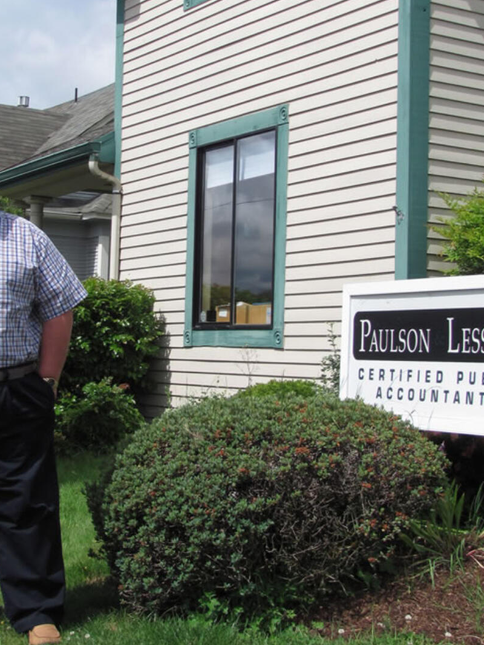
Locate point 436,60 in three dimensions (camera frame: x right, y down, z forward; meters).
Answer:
(1.43, -1.93, 7.99)

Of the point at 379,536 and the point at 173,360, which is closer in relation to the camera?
the point at 379,536

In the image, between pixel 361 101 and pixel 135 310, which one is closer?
pixel 361 101

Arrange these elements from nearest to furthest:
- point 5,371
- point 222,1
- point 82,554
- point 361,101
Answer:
1. point 5,371
2. point 82,554
3. point 361,101
4. point 222,1

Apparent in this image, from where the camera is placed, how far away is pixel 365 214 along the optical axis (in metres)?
8.25

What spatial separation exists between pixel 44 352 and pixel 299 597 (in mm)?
1536

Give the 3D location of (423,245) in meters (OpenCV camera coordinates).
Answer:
(1.30, -0.55, 7.83)

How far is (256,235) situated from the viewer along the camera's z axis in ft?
31.3

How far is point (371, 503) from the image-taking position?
4863 mm

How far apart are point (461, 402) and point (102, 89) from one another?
57.2 feet

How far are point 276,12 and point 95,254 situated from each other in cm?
1491

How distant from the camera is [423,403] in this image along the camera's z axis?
19.5ft

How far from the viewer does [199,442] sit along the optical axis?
16.0 ft

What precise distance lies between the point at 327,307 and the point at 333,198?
86 cm

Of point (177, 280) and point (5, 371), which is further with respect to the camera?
point (177, 280)

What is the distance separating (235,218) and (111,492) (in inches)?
210

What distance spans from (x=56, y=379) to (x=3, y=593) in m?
0.94

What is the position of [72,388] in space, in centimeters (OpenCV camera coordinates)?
(-166, 64, 1062)

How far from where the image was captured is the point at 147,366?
35.1 feet

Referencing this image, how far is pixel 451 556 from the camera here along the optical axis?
512 cm

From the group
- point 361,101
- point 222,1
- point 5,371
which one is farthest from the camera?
point 222,1

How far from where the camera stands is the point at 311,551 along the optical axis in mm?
4709

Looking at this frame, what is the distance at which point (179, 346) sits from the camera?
10.5 m
